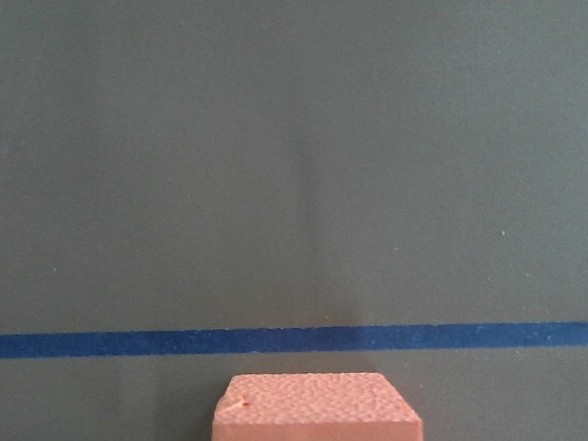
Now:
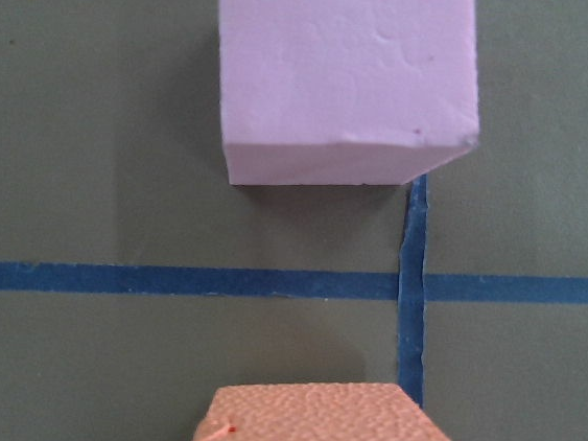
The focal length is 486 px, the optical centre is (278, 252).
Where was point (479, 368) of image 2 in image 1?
out of view
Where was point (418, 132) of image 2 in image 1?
out of view
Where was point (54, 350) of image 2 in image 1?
out of view
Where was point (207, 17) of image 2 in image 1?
out of view
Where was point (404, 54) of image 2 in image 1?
out of view
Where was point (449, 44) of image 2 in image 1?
out of view
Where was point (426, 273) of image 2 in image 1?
out of view
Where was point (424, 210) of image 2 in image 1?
out of view
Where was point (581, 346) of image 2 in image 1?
[2, 399]
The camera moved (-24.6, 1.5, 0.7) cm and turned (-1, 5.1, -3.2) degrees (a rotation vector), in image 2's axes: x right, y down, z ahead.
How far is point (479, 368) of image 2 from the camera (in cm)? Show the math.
Match in image 1: out of view, so can't triangulate
Depth ≈ 17.8 cm
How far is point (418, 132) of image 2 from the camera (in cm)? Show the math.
Match in image 1: out of view, so can't triangulate
Depth ≈ 11.7 cm
